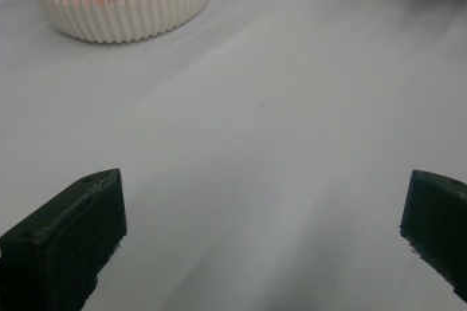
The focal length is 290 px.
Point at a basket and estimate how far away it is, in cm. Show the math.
Pixel: (124, 16)
Endpoints: (50, 22), (185, 22)
Size in pixels = 185 − 50 = 135 px
Real size ≈ 10.4 cm
Distance from the camera = focal length × real size / size in pixels = 290 × 10.4 / 135 = 22.3 cm
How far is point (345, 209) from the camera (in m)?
0.152
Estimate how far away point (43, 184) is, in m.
0.154
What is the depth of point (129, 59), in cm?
22.0
